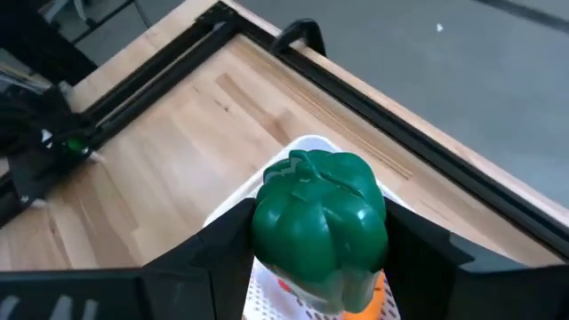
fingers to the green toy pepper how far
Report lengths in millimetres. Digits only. 30
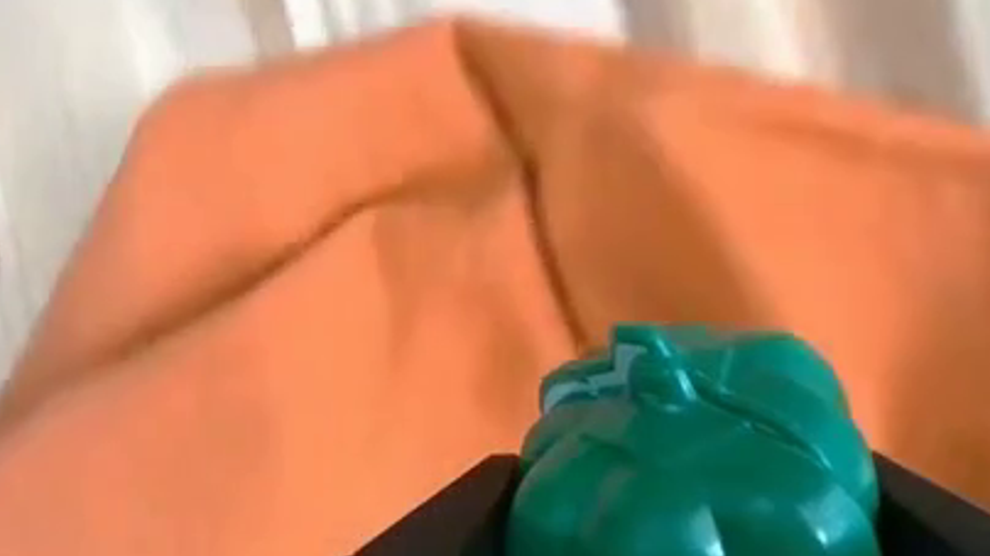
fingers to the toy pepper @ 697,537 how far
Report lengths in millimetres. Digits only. 31
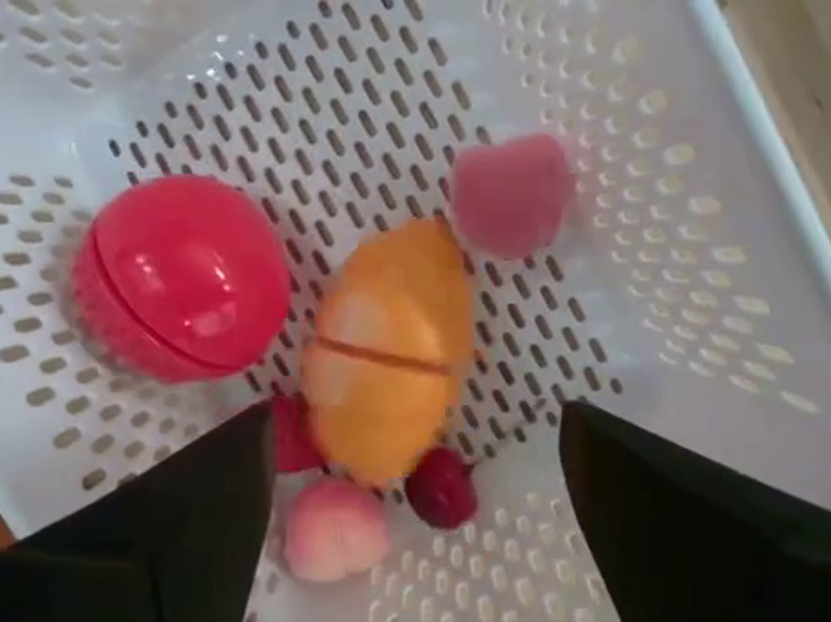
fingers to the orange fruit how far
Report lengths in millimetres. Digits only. 41
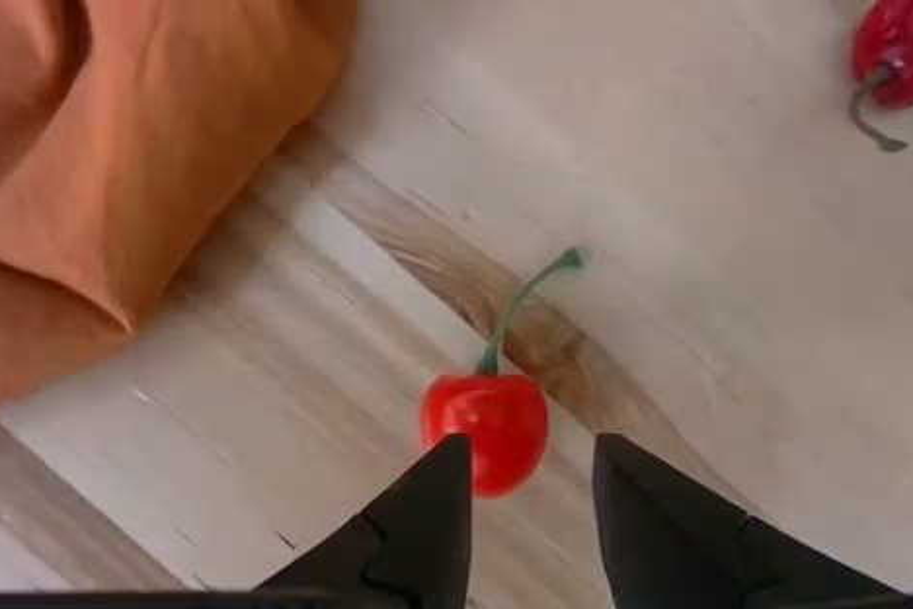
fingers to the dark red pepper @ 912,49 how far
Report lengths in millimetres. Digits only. 108
